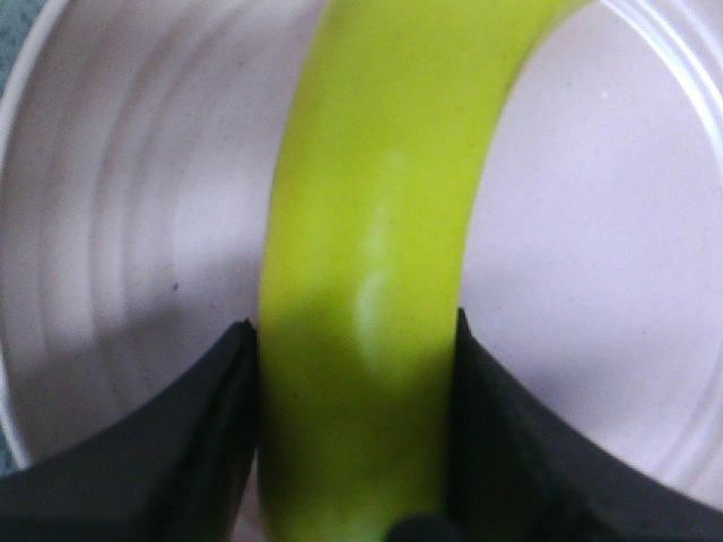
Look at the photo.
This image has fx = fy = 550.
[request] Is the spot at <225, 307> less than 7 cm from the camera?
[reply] No.
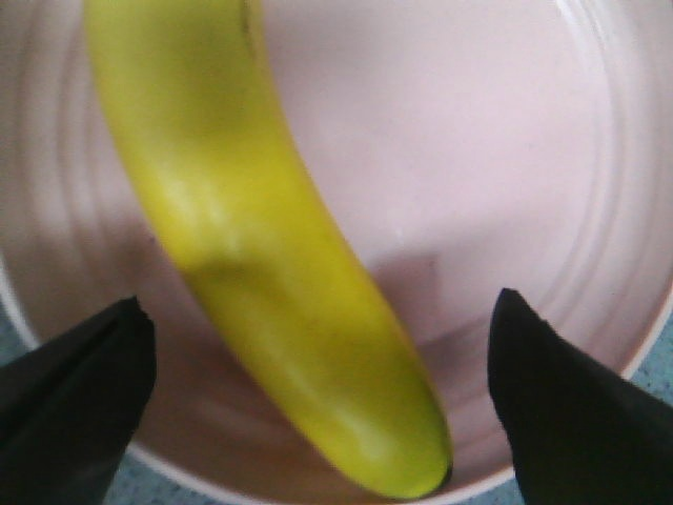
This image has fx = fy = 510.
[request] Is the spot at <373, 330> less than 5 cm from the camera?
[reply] No.
